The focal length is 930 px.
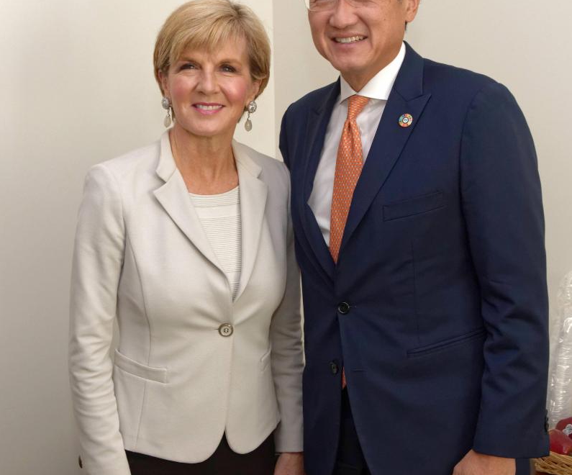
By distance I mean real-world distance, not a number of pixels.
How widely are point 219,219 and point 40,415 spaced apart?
89 cm

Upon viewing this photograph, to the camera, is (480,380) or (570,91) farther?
(570,91)

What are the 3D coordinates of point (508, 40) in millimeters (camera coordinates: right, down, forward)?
(597, -528, 2485)

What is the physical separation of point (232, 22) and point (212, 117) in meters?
0.19

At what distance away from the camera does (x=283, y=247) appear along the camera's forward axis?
1874mm

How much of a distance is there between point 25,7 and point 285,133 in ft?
2.45

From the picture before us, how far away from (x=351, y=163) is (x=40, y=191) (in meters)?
0.97

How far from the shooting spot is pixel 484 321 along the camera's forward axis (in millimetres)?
1625

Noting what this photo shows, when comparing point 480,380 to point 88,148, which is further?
point 88,148

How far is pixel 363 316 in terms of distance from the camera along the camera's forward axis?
167 centimetres

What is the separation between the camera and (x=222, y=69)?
1792 millimetres

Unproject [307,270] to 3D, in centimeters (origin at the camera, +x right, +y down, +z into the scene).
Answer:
(4, 6, 178)

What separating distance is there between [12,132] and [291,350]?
0.89 metres

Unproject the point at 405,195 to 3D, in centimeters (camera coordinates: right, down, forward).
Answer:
(21, -7, 161)

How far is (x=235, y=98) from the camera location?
1777 mm

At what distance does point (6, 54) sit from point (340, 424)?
1.21 meters

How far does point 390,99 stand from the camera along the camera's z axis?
1677mm

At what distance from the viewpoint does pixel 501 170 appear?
5.05 feet

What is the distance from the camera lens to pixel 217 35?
68.7 inches

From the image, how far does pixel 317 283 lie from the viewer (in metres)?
1.75

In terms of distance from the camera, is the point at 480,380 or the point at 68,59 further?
the point at 68,59
